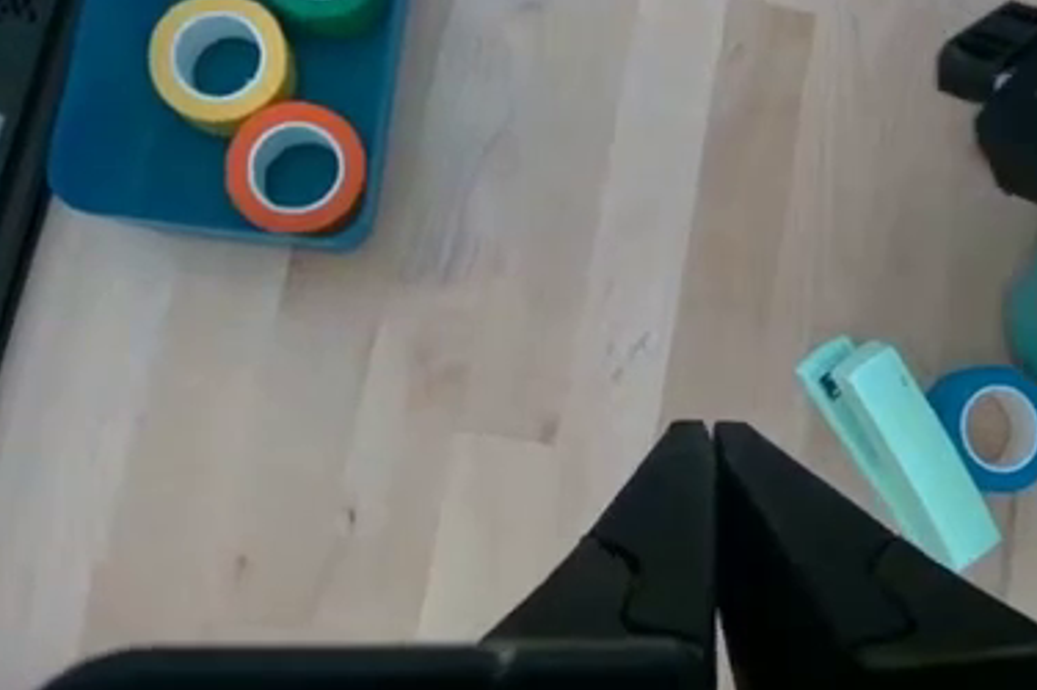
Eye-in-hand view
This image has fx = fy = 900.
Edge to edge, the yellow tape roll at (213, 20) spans 61 millimeters.
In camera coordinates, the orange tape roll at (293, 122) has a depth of 406 millimeters.
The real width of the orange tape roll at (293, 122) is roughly 61 millimeters.
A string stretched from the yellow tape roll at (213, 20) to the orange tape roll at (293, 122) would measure 62 millimeters.
